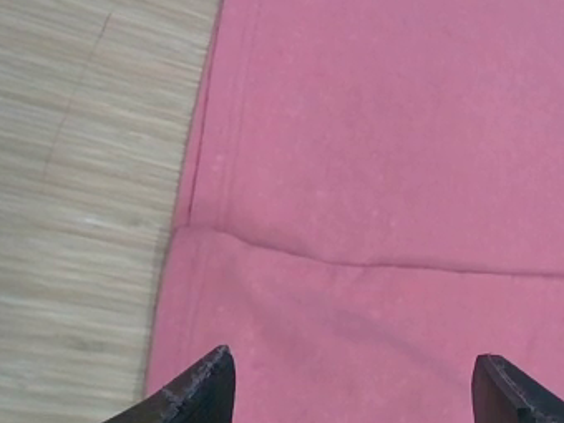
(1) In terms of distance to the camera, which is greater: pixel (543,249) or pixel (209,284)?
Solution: Pixel (543,249)
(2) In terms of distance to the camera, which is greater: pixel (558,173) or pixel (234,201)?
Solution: Pixel (558,173)
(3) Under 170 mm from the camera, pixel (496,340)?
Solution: No
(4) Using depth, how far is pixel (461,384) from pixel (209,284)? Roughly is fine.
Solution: Approx. 165 mm
